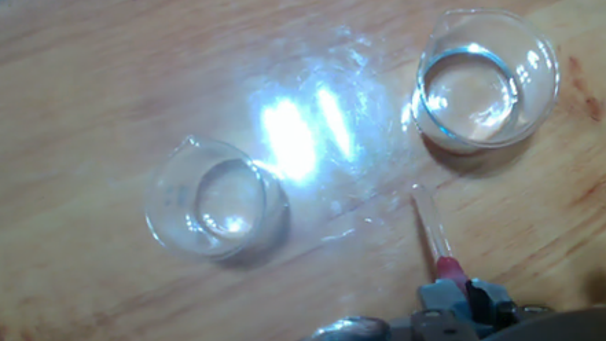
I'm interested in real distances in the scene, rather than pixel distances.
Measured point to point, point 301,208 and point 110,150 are 5.8 in apart.
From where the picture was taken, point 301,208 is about 17.9 in away.
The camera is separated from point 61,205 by 18.6 in.
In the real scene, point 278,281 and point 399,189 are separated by 4.3 in, point to point.
